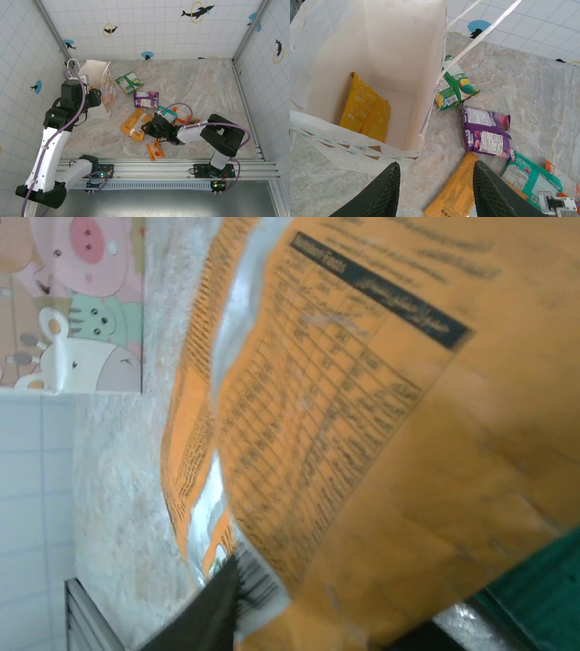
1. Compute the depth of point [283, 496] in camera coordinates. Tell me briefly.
Maybe 7.5 centimetres.
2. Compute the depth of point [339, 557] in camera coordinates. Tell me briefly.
Maybe 6.5 centimetres.
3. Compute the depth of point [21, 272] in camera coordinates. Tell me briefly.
Maybe 20.6 centimetres.
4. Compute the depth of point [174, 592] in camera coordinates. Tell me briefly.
Maybe 23.1 centimetres.
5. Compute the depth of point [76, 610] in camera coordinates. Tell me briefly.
Maybe 50.0 centimetres.
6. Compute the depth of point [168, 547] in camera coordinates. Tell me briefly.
Maybe 23.5 centimetres.
